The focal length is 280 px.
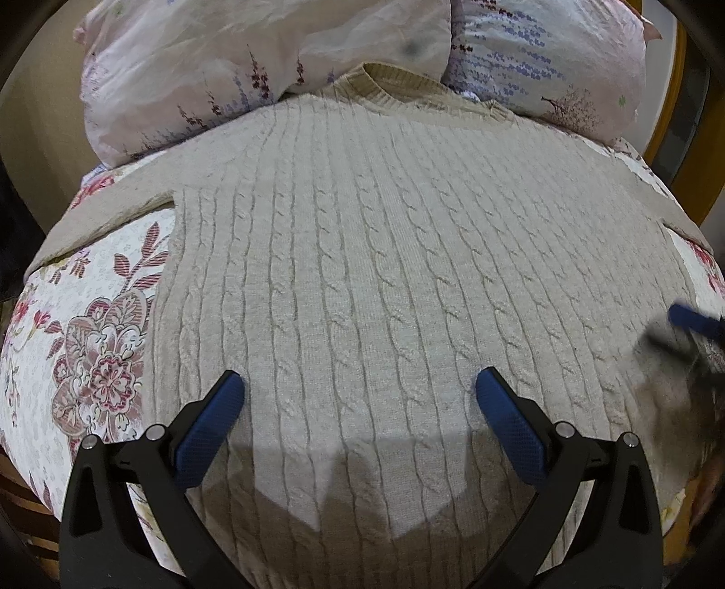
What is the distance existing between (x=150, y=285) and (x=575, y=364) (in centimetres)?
25.7

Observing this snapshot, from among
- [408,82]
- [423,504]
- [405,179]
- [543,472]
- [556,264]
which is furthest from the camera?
[408,82]

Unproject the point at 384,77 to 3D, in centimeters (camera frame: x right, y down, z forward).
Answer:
(2.6, -27.4, 26.3)

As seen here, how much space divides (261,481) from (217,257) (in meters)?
0.12

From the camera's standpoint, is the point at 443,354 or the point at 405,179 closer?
the point at 443,354

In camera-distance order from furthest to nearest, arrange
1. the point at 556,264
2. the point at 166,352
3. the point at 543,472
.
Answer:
the point at 556,264 → the point at 166,352 → the point at 543,472

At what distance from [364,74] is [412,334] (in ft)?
1.04

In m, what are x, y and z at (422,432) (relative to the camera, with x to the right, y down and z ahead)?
(0.024, 0.054, 0.102)

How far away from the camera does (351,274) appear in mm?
143

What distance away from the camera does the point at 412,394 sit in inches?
4.34

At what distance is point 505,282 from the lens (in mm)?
140

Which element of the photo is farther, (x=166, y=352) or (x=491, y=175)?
(x=491, y=175)

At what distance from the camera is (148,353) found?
4.40 inches

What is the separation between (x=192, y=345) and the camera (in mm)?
117

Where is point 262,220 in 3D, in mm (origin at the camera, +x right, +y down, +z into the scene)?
(-64, -50, 164)

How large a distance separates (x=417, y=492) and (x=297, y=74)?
0.40 m

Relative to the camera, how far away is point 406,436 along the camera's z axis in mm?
101

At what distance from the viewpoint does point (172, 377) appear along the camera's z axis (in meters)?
0.11

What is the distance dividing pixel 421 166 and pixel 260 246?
0.461 feet

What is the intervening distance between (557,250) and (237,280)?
20.3 centimetres

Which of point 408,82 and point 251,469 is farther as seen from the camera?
point 408,82

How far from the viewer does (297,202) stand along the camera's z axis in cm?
17.4

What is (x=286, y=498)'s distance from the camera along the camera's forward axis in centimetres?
8.6
